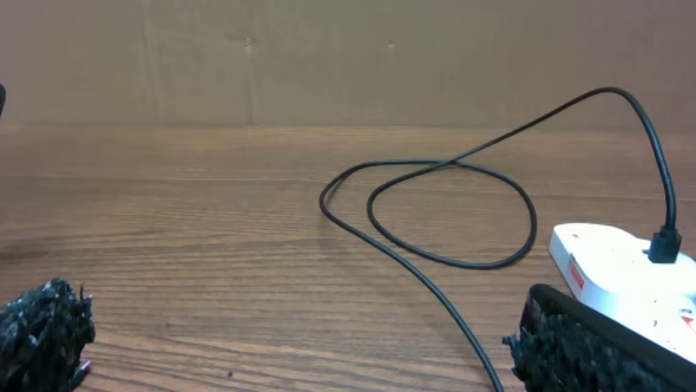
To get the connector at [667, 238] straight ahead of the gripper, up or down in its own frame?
down

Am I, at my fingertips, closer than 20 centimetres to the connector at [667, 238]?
nope

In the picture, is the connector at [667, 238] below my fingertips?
nope

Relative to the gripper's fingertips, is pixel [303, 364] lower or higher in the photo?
lower

